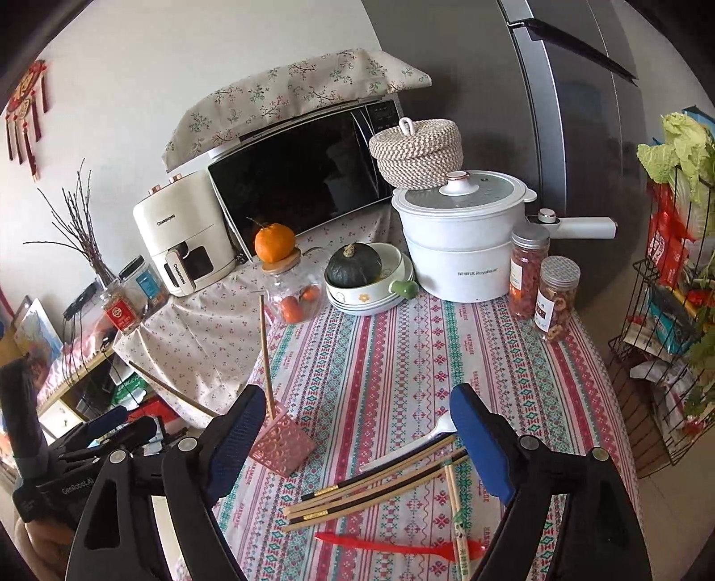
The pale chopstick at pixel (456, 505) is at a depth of 22.6 centimeters.
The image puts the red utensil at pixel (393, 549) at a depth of 20.8 centimeters.
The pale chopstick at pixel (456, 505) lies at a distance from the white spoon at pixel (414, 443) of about 9.7 centimeters.
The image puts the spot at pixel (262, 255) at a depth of 48.5 centimeters.
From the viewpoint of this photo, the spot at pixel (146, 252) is 71.5 centimeters away.
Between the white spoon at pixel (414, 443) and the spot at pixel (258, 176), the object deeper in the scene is the spot at pixel (258, 176).
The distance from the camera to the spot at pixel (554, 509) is 17.8 centimeters.
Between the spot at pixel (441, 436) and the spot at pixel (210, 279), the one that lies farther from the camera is the spot at pixel (210, 279).
